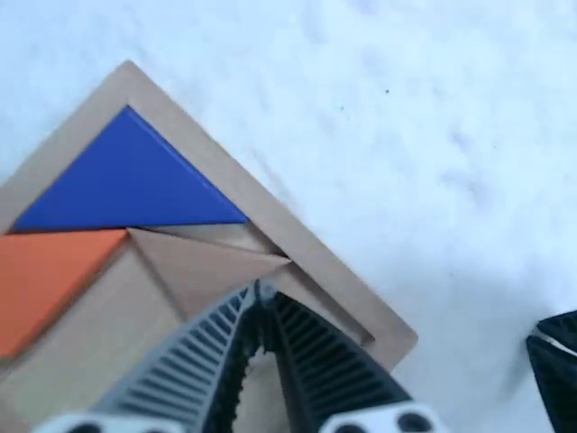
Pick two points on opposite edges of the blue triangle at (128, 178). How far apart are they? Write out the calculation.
Actual size ≈ 3.2 cm
Edge pixels: (125, 107), (130, 225)
Size in the image = √((130 - 125)² + (225 - 107)²) = 118 px
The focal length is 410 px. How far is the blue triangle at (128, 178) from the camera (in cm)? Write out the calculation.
Depth = focal length · actual size / size in the image = 410 · 3.2 / 118 = 11.1 cm
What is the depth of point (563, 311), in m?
0.127
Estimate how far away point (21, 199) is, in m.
0.115
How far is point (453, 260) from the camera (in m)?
0.123
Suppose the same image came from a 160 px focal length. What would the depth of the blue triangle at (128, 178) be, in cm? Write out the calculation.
Depth = focal length · actual size / size in the image = 160 · 3.2 / 118 = 4.3 cm
